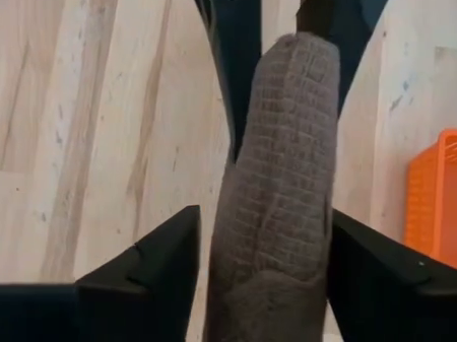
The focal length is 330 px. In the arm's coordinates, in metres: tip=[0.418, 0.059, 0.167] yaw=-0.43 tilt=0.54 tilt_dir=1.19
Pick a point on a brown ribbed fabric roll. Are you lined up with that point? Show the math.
Brown ribbed fabric roll: pixel (272, 221)
Going straight down, the gripper lands at: (253, 217)
Gap right in the image ~ 0.003 m
Gap up in the image ~ -0.001 m
Image right, in the arm's axes = (cos(yaw), sin(yaw)) = (cos(-0.43), sin(-0.43)) = (0.909, -0.417)
Image up, in the arm's axes = (-sin(yaw), cos(yaw)) = (0.417, 0.909)
Move = gap right * image right + gap up * image up = 0.003 * (0.909, -0.417) + (-0.001) * (0.417, 0.909) = (0.002, -0.002) m
Goal = tip + move = (0.418, 0.059) + (0.002, -0.002) = (0.420, 0.057) m
Distance to move = sqrt(0.002**2 + (-0.002)**2) = 0.003 m
Lined up (within 0.02 m)? 0.003 < 0.02, so yes
